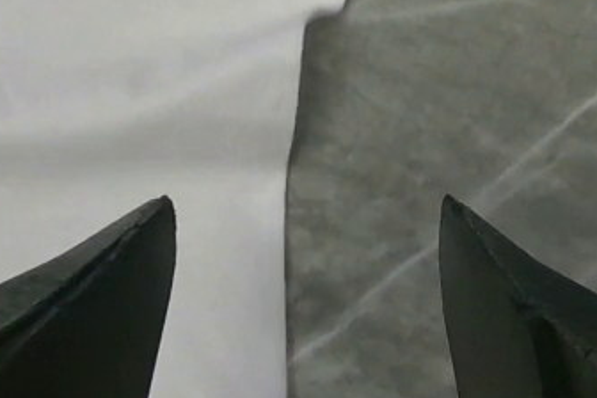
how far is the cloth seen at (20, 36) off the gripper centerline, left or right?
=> Taken left-right from the claw, the cloth seen at (20, 36) is located 8.4 centimeters left.
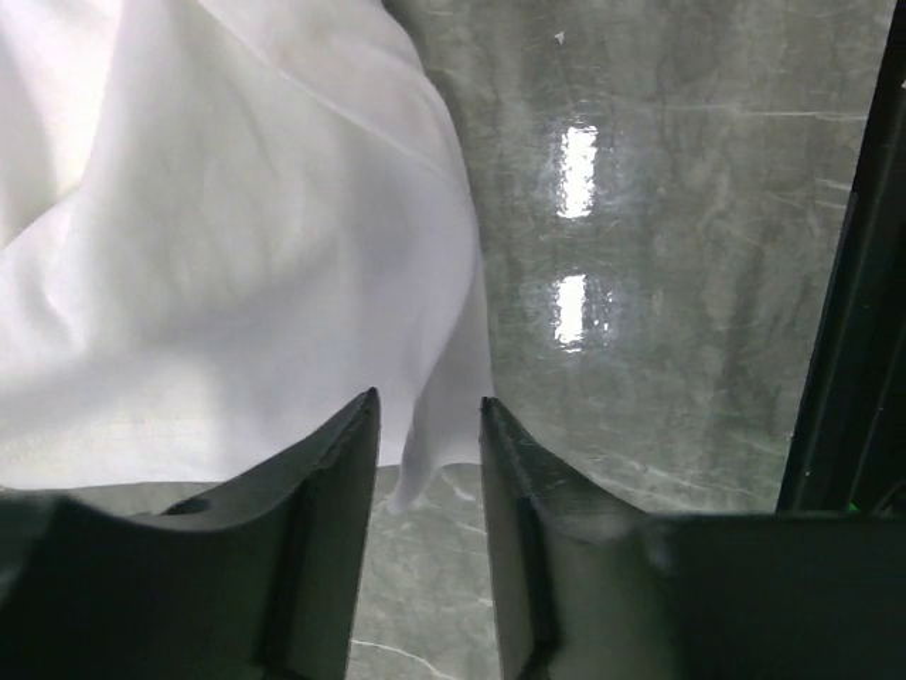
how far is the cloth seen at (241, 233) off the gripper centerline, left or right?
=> Taken left-right from the claw, the cloth seen at (241, 233) is located 4.7 centimeters left.
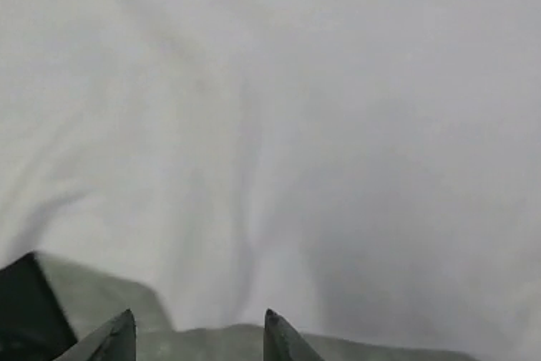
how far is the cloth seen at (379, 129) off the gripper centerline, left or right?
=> Taken left-right from the claw, the cloth seen at (379, 129) is located 6.8 centimeters right.
